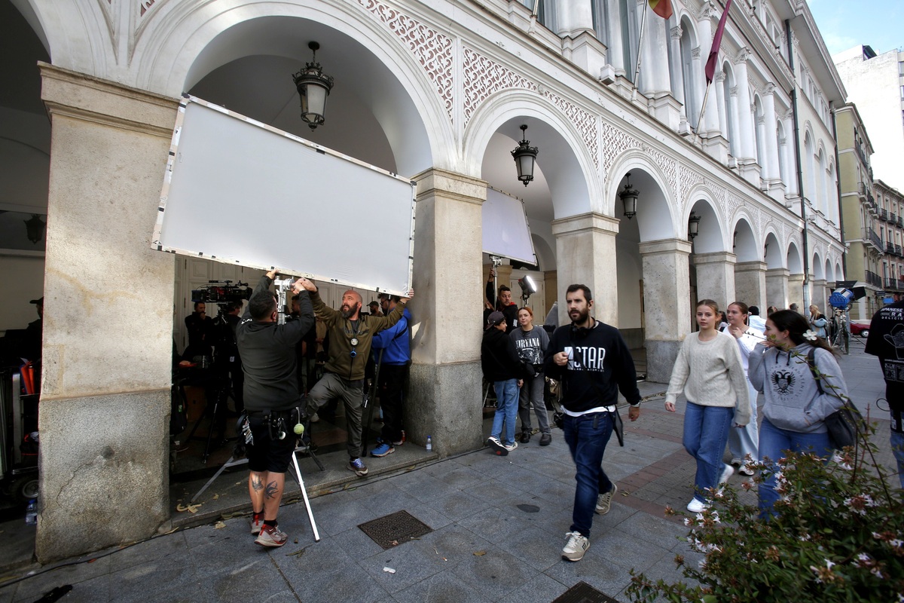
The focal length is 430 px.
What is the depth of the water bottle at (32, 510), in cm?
311.9
